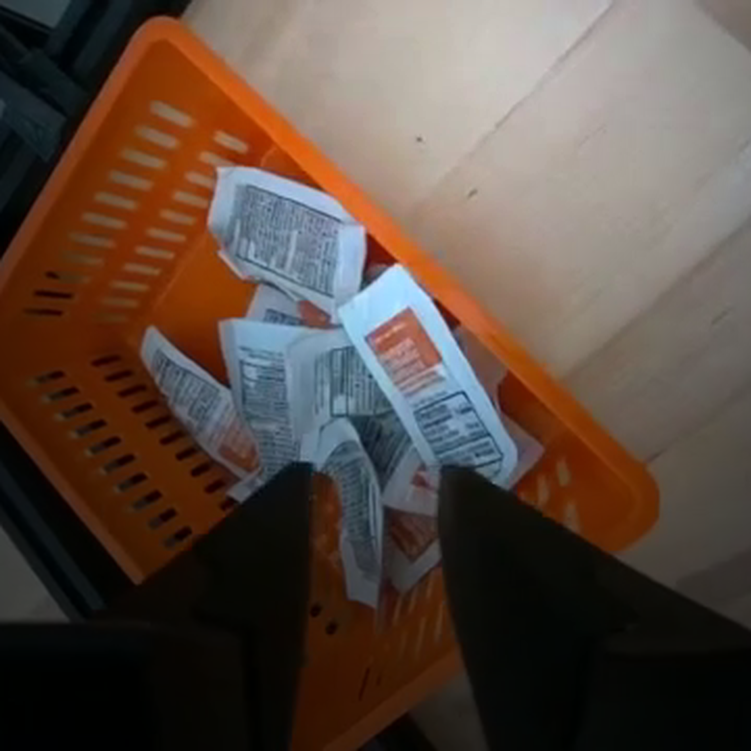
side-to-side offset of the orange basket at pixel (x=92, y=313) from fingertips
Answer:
81 mm to the left.
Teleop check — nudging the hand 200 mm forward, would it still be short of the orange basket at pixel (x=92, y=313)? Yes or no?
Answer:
No.
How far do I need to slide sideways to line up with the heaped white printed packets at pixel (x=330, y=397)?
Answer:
6 mm to the left.
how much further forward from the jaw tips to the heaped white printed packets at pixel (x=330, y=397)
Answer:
81 mm.
